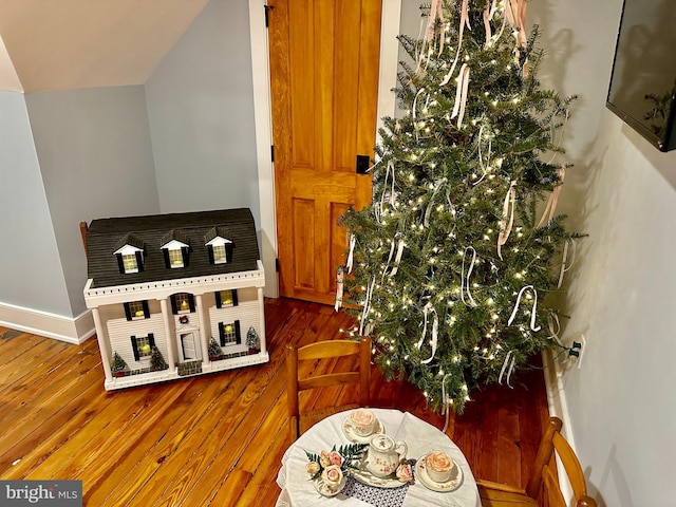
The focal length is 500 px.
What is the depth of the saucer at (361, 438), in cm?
175.0
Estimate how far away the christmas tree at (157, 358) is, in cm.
283.8
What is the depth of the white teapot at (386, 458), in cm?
157.9
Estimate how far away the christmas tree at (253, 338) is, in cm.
299.6
